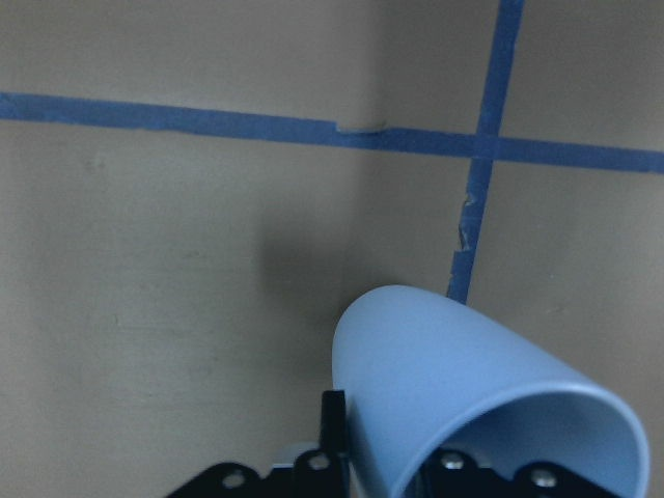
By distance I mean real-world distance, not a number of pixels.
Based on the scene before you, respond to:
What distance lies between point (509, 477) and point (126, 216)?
17.3 cm

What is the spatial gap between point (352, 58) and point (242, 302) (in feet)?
0.37

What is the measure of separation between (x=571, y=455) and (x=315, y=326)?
113 millimetres

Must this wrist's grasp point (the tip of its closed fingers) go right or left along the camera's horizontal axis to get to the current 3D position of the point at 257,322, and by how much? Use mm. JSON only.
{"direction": "left", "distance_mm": 47}

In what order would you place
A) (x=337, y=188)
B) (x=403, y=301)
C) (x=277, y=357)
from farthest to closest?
(x=277, y=357) → (x=337, y=188) → (x=403, y=301)

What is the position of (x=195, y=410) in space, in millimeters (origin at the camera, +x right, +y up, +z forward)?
(-66, -75, 227)

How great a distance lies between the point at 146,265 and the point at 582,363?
21.7 centimetres

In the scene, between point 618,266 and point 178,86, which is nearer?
point 178,86

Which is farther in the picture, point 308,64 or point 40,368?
point 40,368

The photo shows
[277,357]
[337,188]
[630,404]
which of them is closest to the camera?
[337,188]

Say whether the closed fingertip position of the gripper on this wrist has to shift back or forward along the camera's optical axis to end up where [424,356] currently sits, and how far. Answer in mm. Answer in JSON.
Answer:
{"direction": "back", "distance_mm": 24}

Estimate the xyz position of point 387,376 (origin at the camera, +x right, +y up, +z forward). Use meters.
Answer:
(0.015, -0.035, 0.136)

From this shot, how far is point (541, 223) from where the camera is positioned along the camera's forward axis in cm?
22.0

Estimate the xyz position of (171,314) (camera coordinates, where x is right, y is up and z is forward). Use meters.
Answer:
(-0.072, -0.028, 0.212)

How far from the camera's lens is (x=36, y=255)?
197 millimetres

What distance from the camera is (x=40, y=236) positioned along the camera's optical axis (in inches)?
7.67

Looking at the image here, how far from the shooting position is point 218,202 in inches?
7.85

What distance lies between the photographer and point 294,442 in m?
0.24

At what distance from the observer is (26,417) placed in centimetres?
21.8

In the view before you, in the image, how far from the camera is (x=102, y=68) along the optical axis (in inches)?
7.06

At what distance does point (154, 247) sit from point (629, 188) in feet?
0.70

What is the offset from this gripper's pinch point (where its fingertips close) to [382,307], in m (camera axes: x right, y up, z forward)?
(0.006, 0.036, 0.022)

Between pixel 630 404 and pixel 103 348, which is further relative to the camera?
pixel 630 404

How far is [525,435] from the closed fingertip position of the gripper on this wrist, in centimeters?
5.3

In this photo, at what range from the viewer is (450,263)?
220 mm

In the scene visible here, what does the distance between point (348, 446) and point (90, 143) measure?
0.15 meters

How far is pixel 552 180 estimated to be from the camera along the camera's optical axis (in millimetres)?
214
